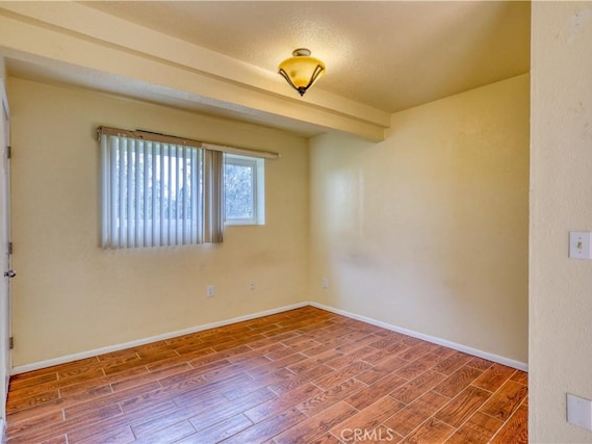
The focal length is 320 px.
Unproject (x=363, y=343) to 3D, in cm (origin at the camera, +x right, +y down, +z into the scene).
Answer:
(68, 122, 321)

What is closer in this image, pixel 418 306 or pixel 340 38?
pixel 340 38

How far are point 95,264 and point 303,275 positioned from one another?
8.56 ft

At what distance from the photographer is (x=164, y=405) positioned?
7.07 feet

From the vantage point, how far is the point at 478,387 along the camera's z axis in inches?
93.5

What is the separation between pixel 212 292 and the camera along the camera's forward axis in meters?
3.66

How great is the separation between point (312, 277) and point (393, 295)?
1.35 metres

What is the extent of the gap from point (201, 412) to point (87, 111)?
2.68 metres

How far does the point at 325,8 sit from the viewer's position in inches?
69.4

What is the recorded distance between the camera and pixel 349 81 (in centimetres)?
270

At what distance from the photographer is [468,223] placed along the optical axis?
9.73ft

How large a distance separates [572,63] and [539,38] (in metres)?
0.20

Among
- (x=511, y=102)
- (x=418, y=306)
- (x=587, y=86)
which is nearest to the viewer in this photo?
(x=587, y=86)

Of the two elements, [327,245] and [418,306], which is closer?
[418,306]

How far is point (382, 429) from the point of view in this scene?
1.90m

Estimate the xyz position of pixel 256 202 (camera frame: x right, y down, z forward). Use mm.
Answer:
(-524, -262, 4197)

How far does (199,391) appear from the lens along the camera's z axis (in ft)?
7.63

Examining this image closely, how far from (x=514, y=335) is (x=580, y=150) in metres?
1.90

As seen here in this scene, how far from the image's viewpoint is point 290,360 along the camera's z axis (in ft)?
9.32

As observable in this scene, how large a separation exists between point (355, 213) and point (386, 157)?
78cm

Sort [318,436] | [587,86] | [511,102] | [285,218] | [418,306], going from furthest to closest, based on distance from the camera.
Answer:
[285,218] > [418,306] > [511,102] > [318,436] > [587,86]

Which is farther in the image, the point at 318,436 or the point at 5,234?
the point at 5,234

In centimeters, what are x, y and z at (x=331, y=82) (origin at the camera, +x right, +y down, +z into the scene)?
(30, -119, 272)
